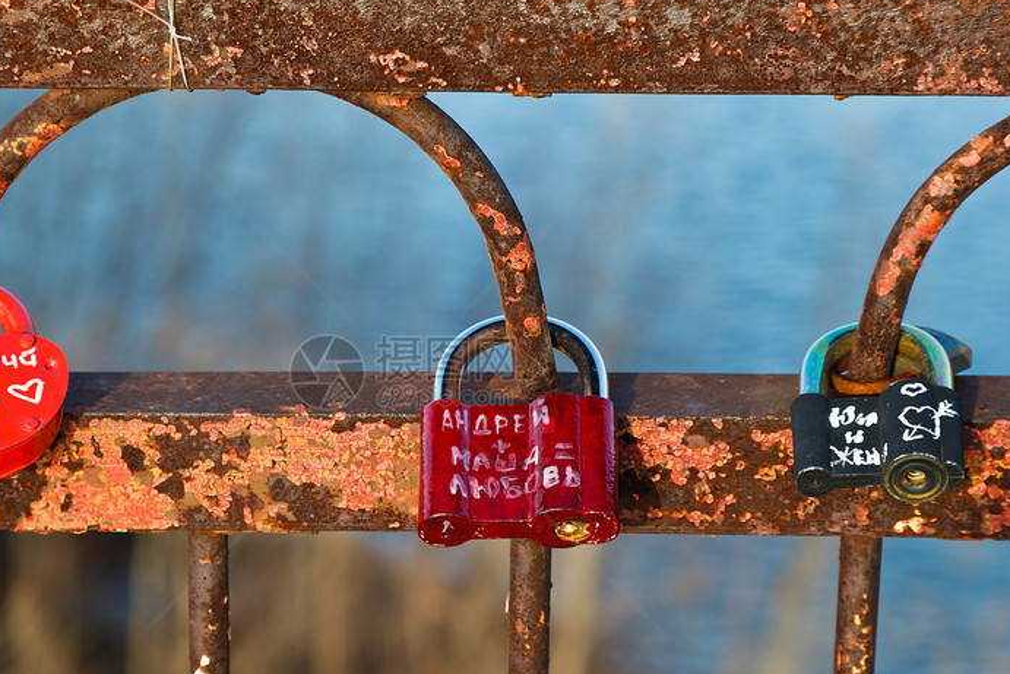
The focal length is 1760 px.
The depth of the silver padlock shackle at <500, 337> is 56.6 cm.
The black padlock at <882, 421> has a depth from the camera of 53.1 cm.
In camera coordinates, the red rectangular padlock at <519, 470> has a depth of 54.0 cm.
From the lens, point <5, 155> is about 52.6 cm away.
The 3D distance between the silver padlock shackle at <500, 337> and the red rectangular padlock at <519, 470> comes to 4.9 cm.
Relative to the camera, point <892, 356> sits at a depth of 54.6 cm.
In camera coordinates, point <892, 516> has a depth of 55.2 cm.
